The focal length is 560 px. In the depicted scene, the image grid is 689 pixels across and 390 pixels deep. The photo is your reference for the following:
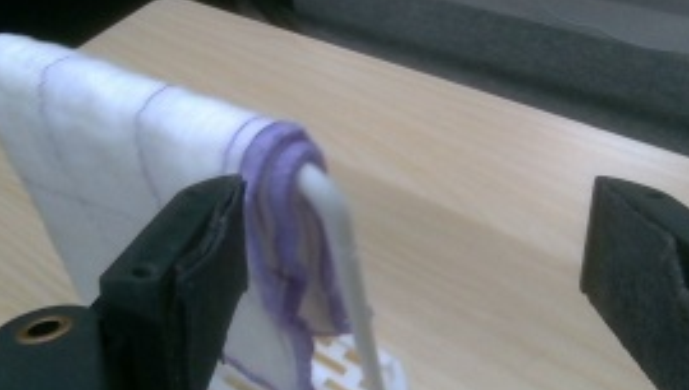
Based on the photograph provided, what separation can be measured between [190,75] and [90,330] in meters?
0.474

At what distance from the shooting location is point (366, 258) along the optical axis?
352 mm

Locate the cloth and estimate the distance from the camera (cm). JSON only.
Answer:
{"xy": [116, 159], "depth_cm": 16.9}

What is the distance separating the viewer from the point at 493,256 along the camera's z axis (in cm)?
34.1

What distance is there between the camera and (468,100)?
0.435 metres

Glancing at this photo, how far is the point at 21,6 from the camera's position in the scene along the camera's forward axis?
44.37 inches

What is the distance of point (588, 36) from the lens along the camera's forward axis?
145.9 centimetres

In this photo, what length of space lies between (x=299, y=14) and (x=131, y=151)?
1667mm

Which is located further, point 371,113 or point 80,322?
point 371,113

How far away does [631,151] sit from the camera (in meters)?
0.377

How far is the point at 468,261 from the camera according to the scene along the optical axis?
1.117ft

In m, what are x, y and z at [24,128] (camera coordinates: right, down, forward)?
(-0.109, -0.023, 0.191)

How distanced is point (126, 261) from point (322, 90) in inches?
16.10

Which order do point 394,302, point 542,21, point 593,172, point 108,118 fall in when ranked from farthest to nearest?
point 542,21, point 593,172, point 394,302, point 108,118

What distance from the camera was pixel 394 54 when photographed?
1.526m

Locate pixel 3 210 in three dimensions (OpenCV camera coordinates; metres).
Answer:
(-0.256, 0.011, 0.426)

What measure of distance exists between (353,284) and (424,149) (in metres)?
0.252

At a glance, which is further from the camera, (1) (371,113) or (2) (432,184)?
(1) (371,113)
